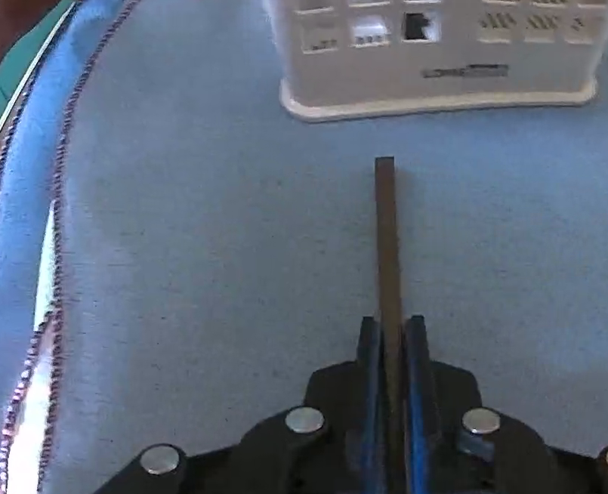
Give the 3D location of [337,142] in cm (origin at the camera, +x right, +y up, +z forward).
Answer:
(1.2, 4.0, 17.4)

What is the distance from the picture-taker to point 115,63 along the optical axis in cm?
20.1

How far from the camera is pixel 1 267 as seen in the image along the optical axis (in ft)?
0.510

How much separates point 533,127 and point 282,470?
0.161 meters

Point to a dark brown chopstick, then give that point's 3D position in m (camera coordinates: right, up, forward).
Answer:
(385, 229), at (0.027, 0.006, 0.151)

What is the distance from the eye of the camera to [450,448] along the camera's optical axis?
0.075 metres

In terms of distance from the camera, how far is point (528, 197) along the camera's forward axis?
0.496ft

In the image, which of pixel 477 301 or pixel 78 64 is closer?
pixel 477 301

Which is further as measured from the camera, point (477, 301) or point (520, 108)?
point (520, 108)

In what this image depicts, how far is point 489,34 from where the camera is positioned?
0.148 m

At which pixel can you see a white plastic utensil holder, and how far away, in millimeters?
(448, 85), 171 millimeters

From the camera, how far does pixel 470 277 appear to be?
139 millimetres

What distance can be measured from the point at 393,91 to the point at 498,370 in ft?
0.374

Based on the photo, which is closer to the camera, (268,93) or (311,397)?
(311,397)

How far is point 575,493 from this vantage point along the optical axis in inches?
2.37

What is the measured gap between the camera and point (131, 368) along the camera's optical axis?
0.450ft

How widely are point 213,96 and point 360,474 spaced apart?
0.549 ft

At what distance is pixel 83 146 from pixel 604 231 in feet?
0.688

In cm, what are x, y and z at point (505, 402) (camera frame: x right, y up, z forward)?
(5.6, -4.6, 11.7)
